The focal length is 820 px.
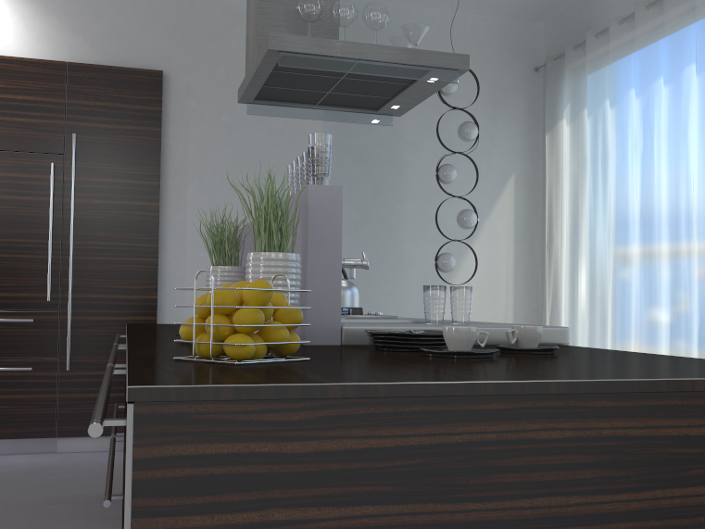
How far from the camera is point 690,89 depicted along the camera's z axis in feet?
17.3

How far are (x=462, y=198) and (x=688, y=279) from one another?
5.97 ft

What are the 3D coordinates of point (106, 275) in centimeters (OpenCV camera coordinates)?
(-159, 7, 534)

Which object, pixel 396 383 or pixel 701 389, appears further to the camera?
pixel 701 389

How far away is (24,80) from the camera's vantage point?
527 centimetres

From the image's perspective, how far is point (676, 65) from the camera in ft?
17.5

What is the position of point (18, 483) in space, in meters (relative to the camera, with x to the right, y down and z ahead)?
(-1.77, 1.16, 4.38)

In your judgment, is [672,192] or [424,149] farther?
[424,149]

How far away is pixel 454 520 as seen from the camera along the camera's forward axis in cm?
121

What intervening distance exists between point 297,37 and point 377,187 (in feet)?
11.1

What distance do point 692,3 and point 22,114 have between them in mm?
4344

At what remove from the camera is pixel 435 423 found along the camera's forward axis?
1.21 m

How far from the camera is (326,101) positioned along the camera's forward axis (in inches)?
172

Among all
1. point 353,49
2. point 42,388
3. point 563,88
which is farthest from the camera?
point 563,88

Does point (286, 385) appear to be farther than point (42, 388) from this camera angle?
No

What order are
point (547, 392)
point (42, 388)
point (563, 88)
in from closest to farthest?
point (547, 392)
point (42, 388)
point (563, 88)

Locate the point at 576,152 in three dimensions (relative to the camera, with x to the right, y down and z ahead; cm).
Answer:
(180, -90, 654)

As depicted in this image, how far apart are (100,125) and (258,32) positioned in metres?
2.04

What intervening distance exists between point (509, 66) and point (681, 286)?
2.81 m

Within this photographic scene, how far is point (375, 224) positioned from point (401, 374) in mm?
5498

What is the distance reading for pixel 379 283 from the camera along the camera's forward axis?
6792mm

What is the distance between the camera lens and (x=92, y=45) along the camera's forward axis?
5.44 metres

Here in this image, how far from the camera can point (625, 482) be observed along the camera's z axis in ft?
4.24
